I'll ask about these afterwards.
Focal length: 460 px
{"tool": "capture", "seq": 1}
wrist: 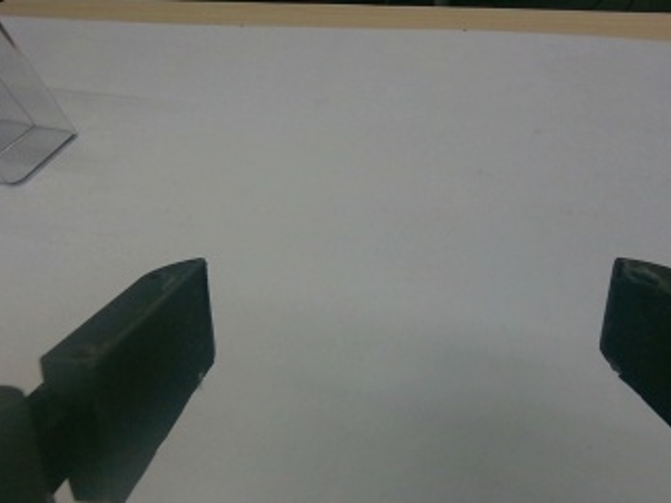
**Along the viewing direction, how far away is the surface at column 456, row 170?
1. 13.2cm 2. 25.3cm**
2.

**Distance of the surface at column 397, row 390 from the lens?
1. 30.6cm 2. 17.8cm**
2.

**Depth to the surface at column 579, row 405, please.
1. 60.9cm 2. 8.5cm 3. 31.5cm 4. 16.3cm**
4.

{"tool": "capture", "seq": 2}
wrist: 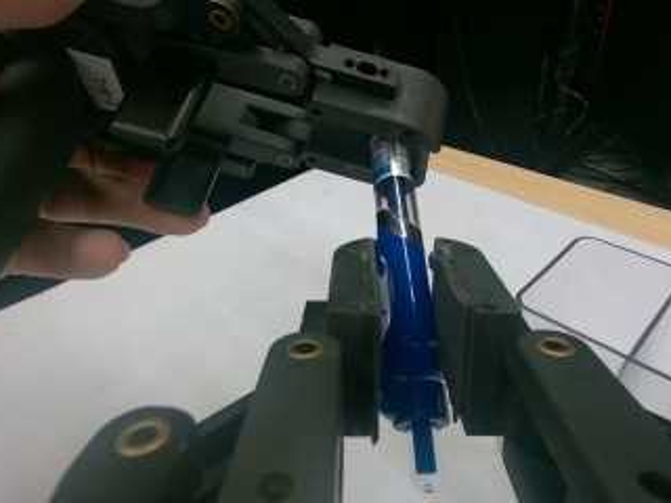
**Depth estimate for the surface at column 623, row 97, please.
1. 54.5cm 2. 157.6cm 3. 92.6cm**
2.

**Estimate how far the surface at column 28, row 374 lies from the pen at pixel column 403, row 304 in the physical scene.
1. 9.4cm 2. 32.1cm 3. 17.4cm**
2.

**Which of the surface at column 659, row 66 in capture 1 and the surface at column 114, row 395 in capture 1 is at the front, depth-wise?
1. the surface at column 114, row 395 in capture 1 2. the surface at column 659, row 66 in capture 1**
1.

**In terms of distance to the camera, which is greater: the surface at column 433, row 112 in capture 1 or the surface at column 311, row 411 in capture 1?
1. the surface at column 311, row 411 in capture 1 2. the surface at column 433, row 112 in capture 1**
2.

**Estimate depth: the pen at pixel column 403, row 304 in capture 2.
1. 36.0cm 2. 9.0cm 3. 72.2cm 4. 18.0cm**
2.

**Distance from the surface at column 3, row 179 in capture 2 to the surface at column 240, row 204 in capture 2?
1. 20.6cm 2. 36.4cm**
2.

